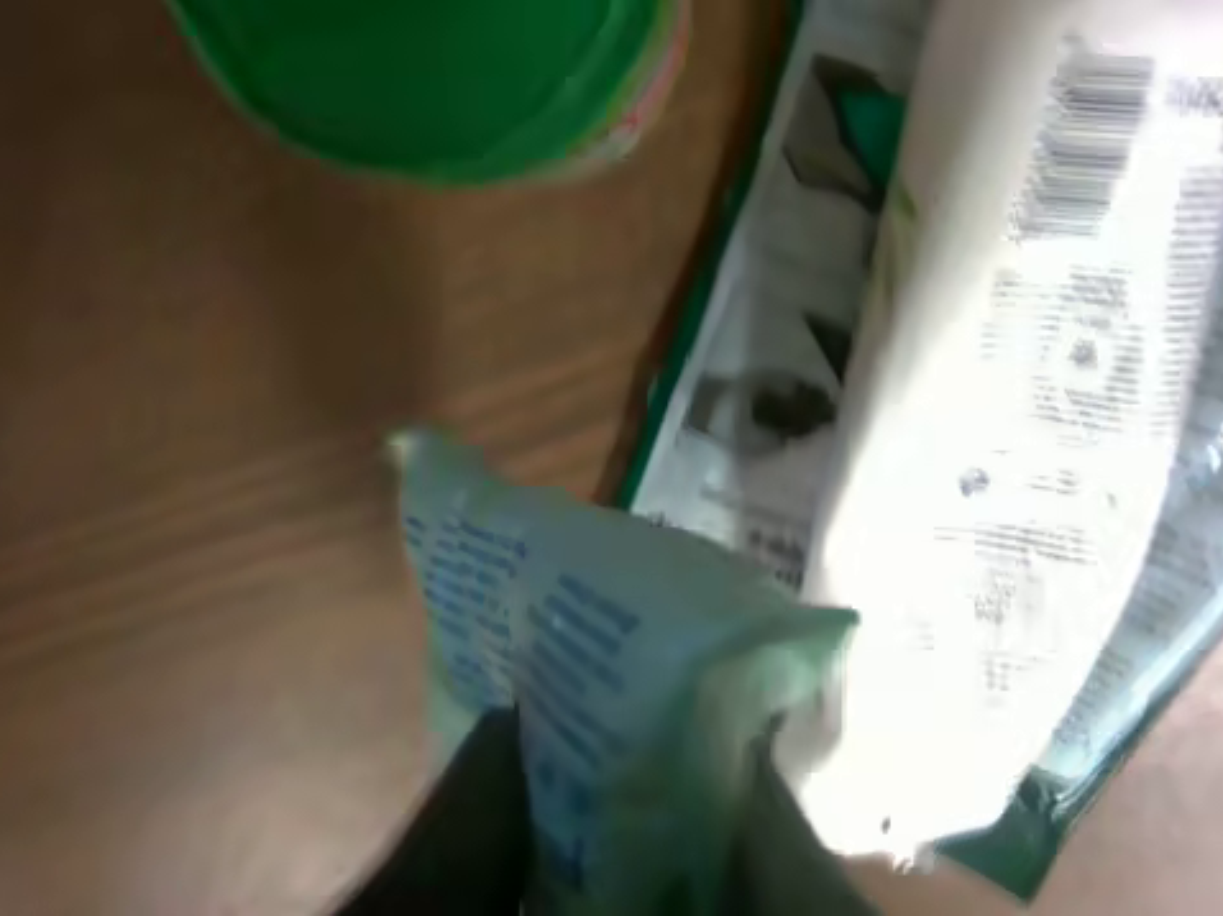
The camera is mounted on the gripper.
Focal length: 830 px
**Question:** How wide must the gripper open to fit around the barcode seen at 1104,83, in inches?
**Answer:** 0.5 in

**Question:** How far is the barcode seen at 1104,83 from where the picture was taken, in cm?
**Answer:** 12.1 cm

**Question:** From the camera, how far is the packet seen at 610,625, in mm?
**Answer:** 77 mm

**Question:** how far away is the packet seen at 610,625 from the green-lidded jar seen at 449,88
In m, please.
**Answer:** 0.074 m

